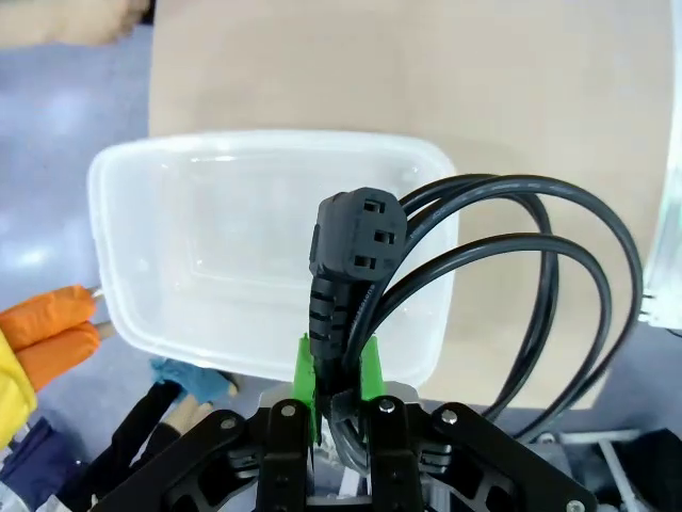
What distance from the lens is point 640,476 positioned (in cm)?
122.9

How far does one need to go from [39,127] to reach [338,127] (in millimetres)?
1938

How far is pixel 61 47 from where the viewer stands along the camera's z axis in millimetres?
1268

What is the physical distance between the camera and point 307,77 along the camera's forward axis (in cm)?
35.6

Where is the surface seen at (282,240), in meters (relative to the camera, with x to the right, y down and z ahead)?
(-0.062, -0.025, 0.414)

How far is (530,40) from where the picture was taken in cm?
30.3

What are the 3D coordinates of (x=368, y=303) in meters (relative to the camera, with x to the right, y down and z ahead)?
(0.009, 0.012, 0.120)

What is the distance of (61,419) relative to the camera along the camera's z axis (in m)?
2.243

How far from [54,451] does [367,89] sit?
3.103 metres

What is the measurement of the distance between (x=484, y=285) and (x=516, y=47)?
25.1 centimetres

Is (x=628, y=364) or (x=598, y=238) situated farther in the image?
(x=628, y=364)

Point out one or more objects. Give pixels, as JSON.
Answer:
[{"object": "coiled black cable", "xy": [512, 278]}, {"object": "clear plastic bin", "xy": [212, 204]}]

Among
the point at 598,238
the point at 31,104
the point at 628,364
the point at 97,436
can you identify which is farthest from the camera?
the point at 97,436

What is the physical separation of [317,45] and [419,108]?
0.394ft

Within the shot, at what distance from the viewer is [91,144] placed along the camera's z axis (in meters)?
1.436

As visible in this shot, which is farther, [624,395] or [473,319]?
[624,395]

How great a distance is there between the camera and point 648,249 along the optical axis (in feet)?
1.136

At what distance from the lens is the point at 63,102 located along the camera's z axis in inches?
54.13
